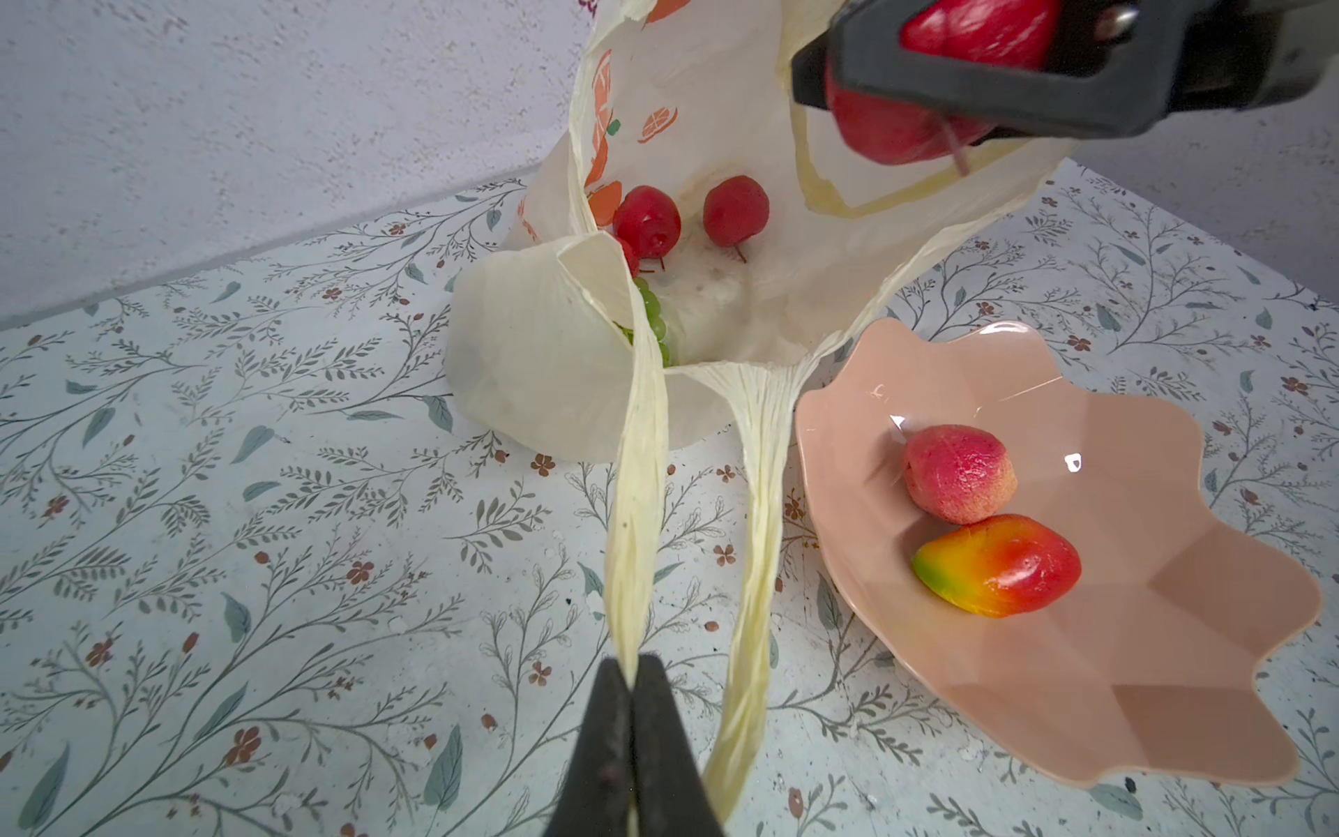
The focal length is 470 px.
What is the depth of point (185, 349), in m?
0.371
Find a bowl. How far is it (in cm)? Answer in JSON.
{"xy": [1109, 681], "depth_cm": 23.8}
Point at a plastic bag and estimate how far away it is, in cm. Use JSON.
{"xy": [736, 303], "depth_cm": 39.2}
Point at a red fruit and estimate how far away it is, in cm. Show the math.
Pixel: (648, 224)
Opposite edges: (624, 199), (674, 245)
Apparent size = √((674 − 624)² + (245 − 199)²) = 68 px
Physical size ≈ 5.3 cm
Distance = focal length × physical size / apparent size = 470 × 5.3 / 68 = 36.6 cm
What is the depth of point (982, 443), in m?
0.278
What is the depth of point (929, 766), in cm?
24.1
